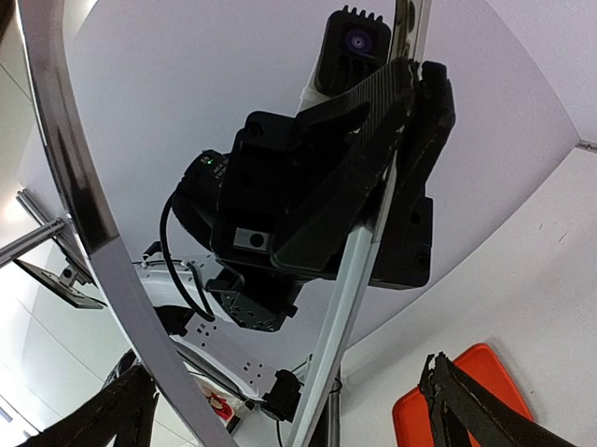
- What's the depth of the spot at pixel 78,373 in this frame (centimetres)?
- 145.2 centimeters.
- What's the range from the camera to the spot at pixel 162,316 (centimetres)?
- 42.7 centimeters.
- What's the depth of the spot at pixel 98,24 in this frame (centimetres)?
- 51.3 centimeters.
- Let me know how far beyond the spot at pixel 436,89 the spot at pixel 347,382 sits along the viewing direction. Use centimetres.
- 53.9 centimeters.
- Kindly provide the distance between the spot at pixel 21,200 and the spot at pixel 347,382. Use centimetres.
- 94.2 centimeters.
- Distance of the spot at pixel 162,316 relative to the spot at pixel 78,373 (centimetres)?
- 165.4 centimeters.
